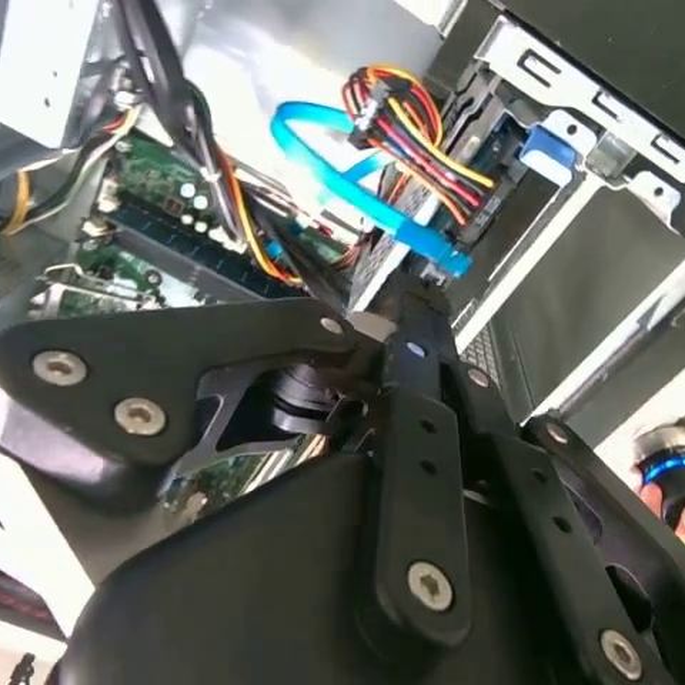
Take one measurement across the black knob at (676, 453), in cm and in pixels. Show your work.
True size ≈ 6.2 cm
Endpoints: (673, 424), (684, 507)
Size in the image = √((684 - 673)² + (507 - 424)²) = 84 px
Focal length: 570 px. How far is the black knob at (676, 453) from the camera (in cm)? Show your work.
Depth = focal length · true size / size in the image = 570 · 6.2 / 84 = 42.1 cm
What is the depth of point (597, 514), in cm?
10.4
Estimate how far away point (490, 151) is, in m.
0.19
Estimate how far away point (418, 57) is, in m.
0.30
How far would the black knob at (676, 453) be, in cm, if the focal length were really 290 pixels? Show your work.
Depth = focal length · true size / size in the image = 290 · 6.2 / 84 = 21.4 cm
